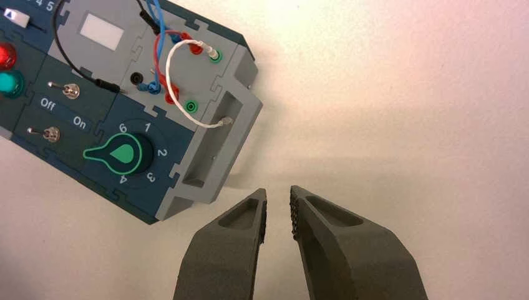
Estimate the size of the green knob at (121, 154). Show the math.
True size ≈ 7.0 cm
Endpoints: (83, 154), (153, 154)
Apparent size = 153 − 83 = 70 px
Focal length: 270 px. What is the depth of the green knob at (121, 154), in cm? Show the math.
Distance from the camera = focal length × true size / apparent size = 270 × 7.0 / 70 = 27.0 cm
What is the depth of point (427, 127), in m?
0.32
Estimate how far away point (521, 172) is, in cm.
30.4
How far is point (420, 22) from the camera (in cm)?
32.2
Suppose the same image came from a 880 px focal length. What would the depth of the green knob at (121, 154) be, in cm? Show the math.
Distance from the camera = focal length × true size / apparent size = 880 × 7.0 / 70 = 88.0 cm
